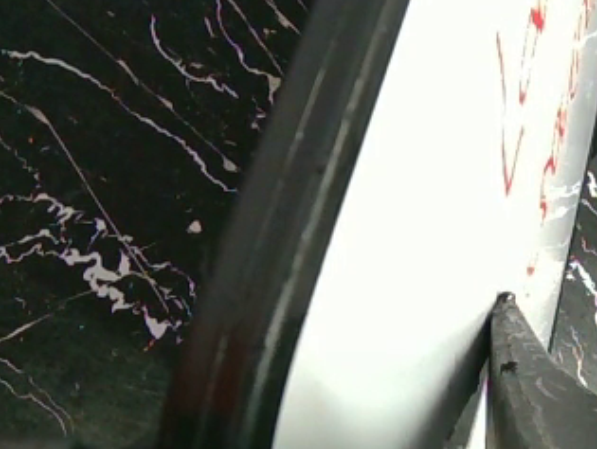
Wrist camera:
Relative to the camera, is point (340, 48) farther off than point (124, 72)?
nope
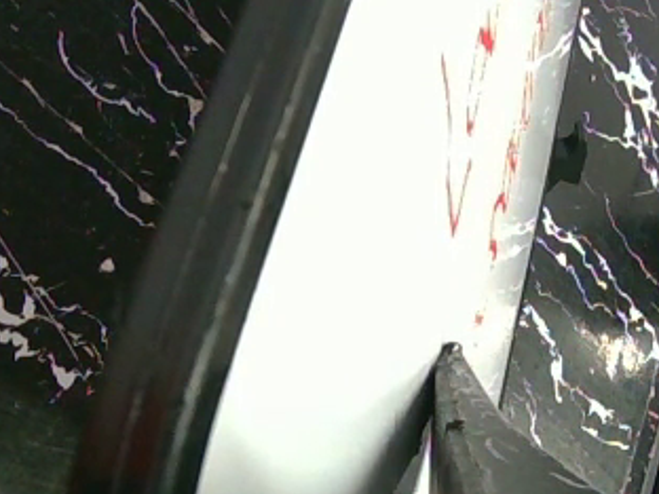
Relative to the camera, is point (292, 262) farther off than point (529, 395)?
nope
